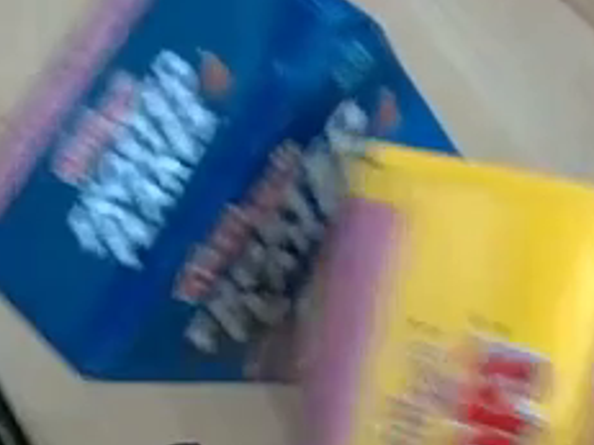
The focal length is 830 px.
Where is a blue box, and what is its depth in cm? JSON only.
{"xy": [176, 140], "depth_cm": 12.6}
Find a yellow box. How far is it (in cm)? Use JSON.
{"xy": [466, 425], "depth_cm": 10.7}
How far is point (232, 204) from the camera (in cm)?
13.2
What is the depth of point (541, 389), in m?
0.107
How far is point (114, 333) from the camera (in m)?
0.132
